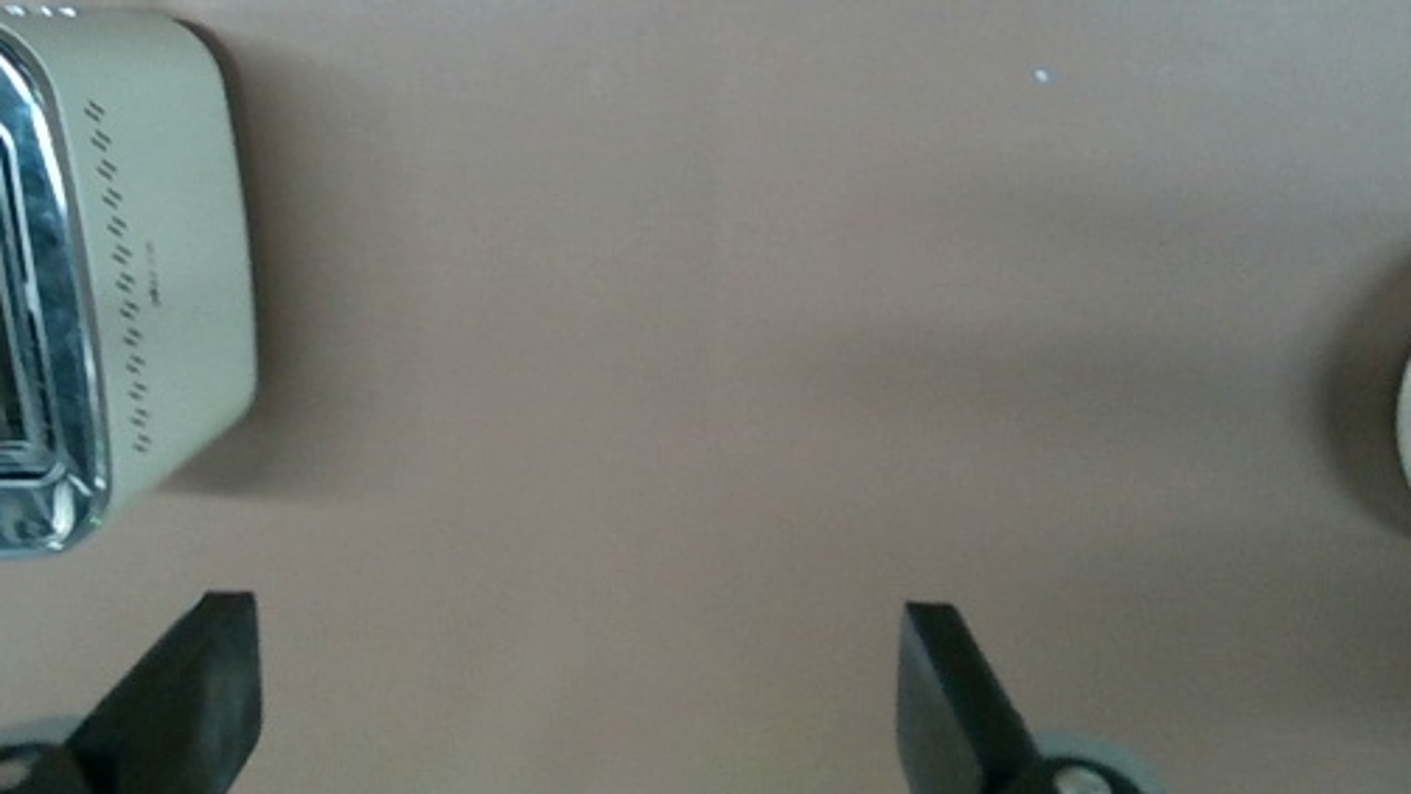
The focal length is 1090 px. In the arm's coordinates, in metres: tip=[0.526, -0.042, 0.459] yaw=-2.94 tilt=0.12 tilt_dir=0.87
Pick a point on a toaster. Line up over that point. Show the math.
Toaster: pixel (37, 152)
Going straight down, the gripper lands at: (705, 229)
Offset right in the image: about -0.277 m
Offset up in the image: about 0.060 m
Image right, in the arm's axes = (cos(yaw), sin(yaw)) = (cos(-2.94), sin(-2.94)) = (-0.980, -0.200)
Image up, in the arm's axes = (-sin(yaw), cos(yaw)) = (0.200, -0.980)
Move = offset right * image right + offset up * image up = -0.277 * (-0.980, -0.200) + 0.060 * (0.200, -0.980) = (0.283, -0.003) m
Target = tip + move = (0.526, -0.042) + (0.283, -0.003) = (0.809, -0.045) m
Length of the move = sqrt(0.283^2 + (-0.003)^2) = 0.283 m
Already lined up (within 0.02 m)? 0.283 >= 0.02, so no
